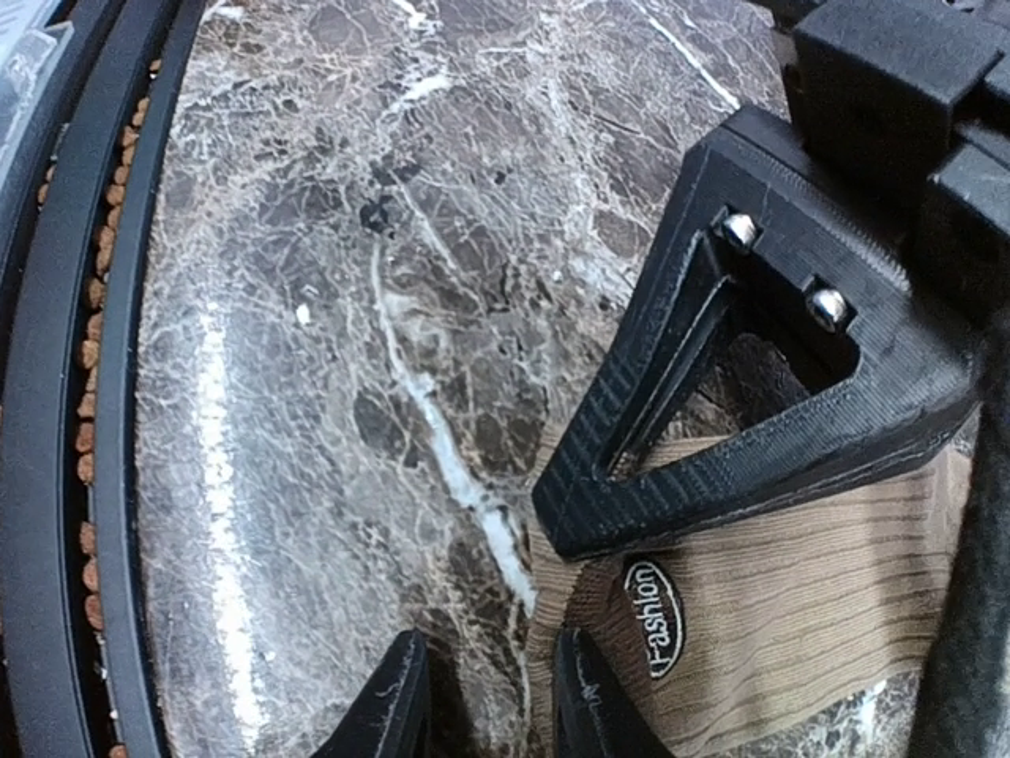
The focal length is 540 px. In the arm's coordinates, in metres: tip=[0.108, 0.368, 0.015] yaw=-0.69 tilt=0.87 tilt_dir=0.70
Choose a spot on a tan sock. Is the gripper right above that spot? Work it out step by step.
Tan sock: at (811, 600)
Going straight down, the gripper lands at: (485, 650)
Error right in the picture ≈ 0.084 m
Error up in the picture ≈ 0.004 m
Picture right, in the arm's axes = (cos(yaw), sin(yaw)) = (cos(-0.69), sin(-0.69)) = (0.771, -0.637)
Picture up, in the arm's axes = (-sin(yaw), cos(yaw)) = (0.637, 0.771)
Move = error right * picture right + error up * picture up = 0.084 * (0.771, -0.637) + 0.004 * (0.637, 0.771) = (0.067, -0.050) m
New position = tip + move = (0.108, 0.368) + (0.067, -0.050) = (0.175, 0.318) m
Length of the move = sqrt(0.067^2 + (-0.050)^2) = 0.084 m
Lined up (within 0.02 m)? 0.084 >= 0.02, so no
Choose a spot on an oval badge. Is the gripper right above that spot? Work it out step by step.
Oval badge: at (654, 596)
Going straight down, the gripper lands at: (485, 650)
Error right in the picture ≈ 0.036 m
Error up in the picture ≈ 0.010 m
Picture right, in the arm's axes = (cos(yaw), sin(yaw)) = (cos(-0.69), sin(-0.69)) = (0.771, -0.637)
Picture up, in the arm's axes = (-sin(yaw), cos(yaw)) = (0.637, 0.771)
Move = error right * picture right + error up * picture up = 0.036 * (0.771, -0.637) + 0.010 * (0.637, 0.771) = (0.034, -0.015) m
New position = tip + move = (0.108, 0.368) + (0.034, -0.015) = (0.142, 0.353) m
Length of the move = sqrt(0.034^2 + (-0.015)^2) = 0.037 m
Lined up (within 0.02 m)? 0.037 >= 0.02, so no
